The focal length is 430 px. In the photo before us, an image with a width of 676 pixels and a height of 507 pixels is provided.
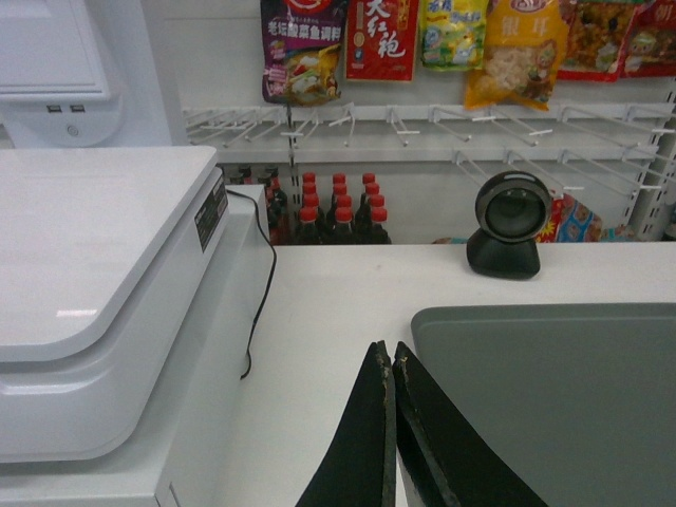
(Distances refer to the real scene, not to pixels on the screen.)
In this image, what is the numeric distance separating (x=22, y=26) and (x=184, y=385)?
1.246 ft

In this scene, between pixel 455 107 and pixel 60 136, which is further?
pixel 455 107

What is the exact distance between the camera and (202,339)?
304 mm

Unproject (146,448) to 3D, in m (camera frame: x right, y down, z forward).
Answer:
(-0.108, 0.100, 0.229)

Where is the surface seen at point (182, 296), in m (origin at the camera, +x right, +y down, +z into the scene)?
(-0.113, 0.023, 0.293)

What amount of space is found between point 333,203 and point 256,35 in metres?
0.388

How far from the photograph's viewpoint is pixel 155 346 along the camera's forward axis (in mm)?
247

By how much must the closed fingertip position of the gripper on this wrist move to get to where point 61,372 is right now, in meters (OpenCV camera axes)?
(-0.135, 0.026, 0.088)

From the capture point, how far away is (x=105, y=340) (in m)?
0.202

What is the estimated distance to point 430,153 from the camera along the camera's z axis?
1.024 meters

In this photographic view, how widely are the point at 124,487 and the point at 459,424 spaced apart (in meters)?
0.208

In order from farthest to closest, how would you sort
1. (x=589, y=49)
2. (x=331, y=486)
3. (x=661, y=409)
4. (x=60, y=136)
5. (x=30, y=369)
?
(x=589, y=49), (x=60, y=136), (x=661, y=409), (x=30, y=369), (x=331, y=486)

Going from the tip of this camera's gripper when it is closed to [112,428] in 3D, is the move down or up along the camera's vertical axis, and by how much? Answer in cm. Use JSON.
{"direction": "down", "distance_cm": 5.8}

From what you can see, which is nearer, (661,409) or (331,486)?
(331,486)

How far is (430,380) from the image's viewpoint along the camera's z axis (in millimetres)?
84

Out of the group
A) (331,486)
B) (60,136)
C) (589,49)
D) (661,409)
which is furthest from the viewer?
(589,49)

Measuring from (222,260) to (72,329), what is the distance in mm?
217

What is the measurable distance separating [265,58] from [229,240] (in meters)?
0.608

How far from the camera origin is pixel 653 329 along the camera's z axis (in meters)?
0.480

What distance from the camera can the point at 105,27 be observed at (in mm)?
420

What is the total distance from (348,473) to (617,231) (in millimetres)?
1308

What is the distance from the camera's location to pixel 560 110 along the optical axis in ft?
3.204

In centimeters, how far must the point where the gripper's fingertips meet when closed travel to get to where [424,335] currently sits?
38.2

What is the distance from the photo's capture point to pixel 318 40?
854 millimetres

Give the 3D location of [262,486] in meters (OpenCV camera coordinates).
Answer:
(-0.065, 0.171, 0.324)

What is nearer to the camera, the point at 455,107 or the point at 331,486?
the point at 331,486

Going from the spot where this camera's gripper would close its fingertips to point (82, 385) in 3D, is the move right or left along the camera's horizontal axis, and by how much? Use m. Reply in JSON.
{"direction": "left", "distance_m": 0.127}
